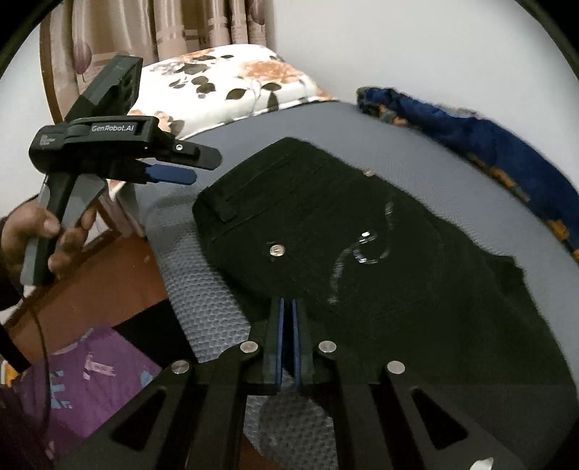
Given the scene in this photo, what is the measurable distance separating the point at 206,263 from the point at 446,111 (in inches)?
21.46

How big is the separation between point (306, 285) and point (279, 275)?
2.3cm

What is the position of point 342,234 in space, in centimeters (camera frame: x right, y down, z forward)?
(4.6, -0.8, 19.3)

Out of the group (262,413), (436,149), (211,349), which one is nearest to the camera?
(262,413)

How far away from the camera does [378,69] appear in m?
0.462

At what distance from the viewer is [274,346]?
0.272 feet

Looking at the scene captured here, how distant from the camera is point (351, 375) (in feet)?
0.204

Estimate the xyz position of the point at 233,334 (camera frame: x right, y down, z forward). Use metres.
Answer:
(-0.047, 0.077, 0.170)

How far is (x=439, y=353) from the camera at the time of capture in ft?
0.423

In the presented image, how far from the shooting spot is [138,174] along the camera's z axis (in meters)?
0.207

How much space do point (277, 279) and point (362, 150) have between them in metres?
0.297

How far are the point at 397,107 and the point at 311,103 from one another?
245 millimetres

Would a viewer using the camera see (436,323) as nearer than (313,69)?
Yes

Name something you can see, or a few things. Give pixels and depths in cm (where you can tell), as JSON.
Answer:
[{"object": "black pants", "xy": [362, 253]}, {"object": "floral pillow", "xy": [232, 87], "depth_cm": 44.9}]

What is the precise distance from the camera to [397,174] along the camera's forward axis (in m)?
0.303

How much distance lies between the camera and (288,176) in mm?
224

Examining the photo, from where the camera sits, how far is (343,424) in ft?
0.151

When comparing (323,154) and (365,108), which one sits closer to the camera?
(323,154)
